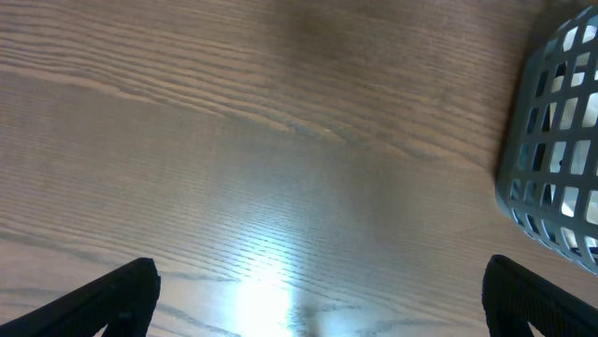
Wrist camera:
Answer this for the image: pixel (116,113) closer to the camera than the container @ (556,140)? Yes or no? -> no
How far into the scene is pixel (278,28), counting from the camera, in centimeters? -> About 33.9cm from the camera.
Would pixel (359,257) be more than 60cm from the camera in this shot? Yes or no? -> no
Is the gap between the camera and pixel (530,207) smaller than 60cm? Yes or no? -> yes
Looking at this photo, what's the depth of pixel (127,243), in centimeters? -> Approximately 35.4cm.
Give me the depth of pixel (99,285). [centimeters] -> It's about 6.8cm away.
